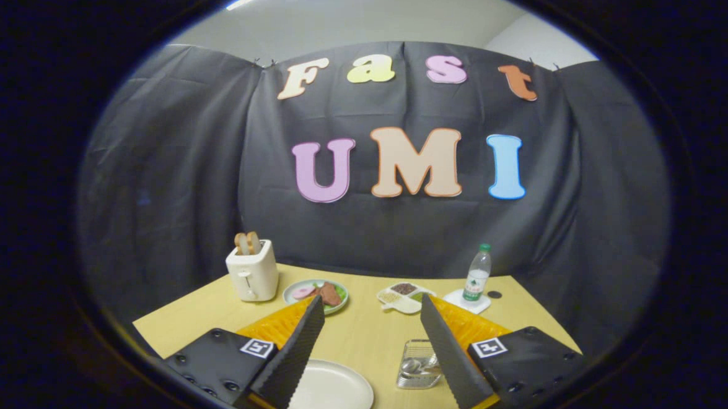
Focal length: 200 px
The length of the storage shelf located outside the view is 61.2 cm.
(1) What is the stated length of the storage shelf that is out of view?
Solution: 61.2 cm
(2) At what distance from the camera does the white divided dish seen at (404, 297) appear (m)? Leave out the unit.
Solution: 0.554
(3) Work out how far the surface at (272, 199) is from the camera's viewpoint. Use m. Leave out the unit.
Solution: 0.905
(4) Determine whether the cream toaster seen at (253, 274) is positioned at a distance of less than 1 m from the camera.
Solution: yes
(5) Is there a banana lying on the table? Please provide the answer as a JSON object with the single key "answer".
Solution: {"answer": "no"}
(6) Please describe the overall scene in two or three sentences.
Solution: A pale wooden table stands before a dark curtain that bears large, colourful letters. Various items are arranged on the table, including a white appliance holding bread, plates, a divided dish containing food and a clear bottle with a green cap. The two jaws of a gripper extend into the view from the lower edge.
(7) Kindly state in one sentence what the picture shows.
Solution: The picture shows a fisheye view of a gripper positioned over a table set with food and dishware, with decorative lettering on a black backdrop behind it.
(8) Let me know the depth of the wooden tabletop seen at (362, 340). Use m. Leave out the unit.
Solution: 0.380
